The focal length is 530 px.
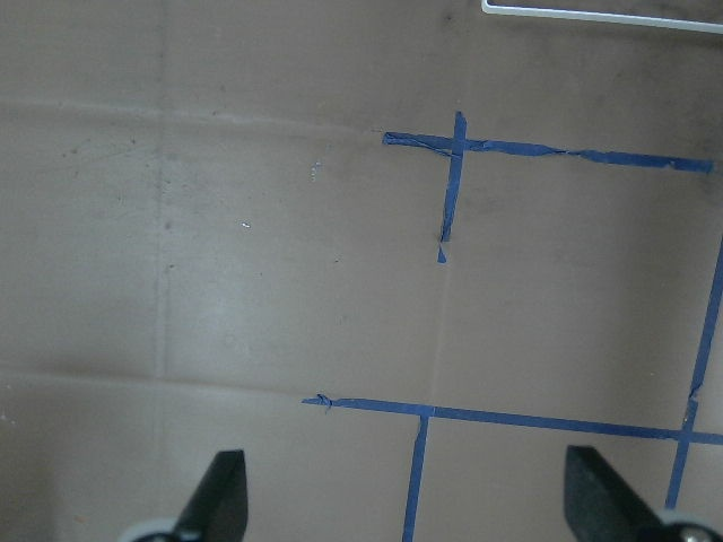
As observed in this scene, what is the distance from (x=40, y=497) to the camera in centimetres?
51.3

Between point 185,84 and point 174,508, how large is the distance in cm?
39.7

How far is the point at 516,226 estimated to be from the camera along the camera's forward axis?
453 millimetres

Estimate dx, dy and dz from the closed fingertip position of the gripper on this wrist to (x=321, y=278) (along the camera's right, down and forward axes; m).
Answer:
(-0.049, -0.051, 0.306)

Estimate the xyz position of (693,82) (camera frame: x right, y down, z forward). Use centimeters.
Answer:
(27.0, -15.4, 42.8)

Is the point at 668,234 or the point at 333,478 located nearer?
the point at 668,234

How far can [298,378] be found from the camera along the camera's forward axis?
483 mm

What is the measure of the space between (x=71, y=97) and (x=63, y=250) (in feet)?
0.435

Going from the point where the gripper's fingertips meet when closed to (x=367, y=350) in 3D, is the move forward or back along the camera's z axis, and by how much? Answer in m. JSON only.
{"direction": "forward", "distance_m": 0.316}

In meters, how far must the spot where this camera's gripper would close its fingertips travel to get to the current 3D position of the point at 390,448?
0.349

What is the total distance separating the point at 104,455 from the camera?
1.649 feet

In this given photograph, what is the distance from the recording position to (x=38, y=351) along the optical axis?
0.487m

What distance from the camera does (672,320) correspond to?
0.462 meters

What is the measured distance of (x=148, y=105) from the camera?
0.445 metres

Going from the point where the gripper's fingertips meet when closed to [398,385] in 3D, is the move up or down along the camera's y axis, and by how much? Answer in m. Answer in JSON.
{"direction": "down", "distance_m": 0.047}

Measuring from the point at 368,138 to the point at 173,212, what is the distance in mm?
182

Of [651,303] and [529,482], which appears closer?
[651,303]

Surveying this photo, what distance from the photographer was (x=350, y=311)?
470 millimetres

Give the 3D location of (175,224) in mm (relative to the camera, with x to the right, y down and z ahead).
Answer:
(-165, -41, 462)

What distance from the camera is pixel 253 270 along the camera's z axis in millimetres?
467

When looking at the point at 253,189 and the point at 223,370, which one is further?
the point at 223,370

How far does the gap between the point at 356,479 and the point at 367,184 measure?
27.6 cm

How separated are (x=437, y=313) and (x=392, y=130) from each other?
0.537 ft

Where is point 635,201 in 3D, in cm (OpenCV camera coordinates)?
(23.1, -5.9, 44.6)

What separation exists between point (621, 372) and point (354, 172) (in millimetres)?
298
